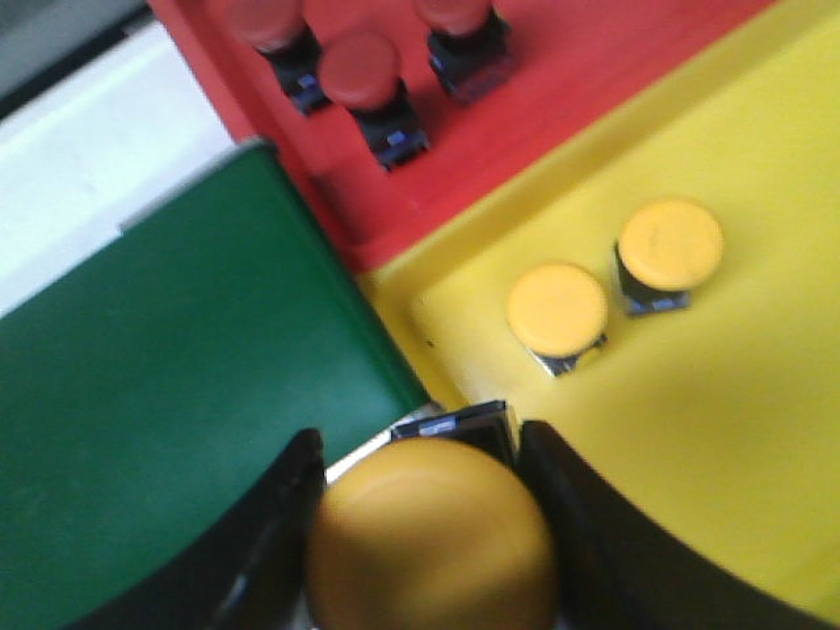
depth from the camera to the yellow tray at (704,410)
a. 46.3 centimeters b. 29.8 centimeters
b. 29.8 centimeters
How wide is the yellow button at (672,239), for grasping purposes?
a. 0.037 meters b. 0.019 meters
a. 0.037 meters
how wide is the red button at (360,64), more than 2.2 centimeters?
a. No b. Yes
b. Yes
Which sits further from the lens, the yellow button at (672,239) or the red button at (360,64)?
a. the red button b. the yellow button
a. the red button
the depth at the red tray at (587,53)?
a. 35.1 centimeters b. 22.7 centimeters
a. 35.1 centimeters
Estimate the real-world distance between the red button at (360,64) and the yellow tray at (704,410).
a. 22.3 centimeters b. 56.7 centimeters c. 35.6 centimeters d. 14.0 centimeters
a. 22.3 centimeters
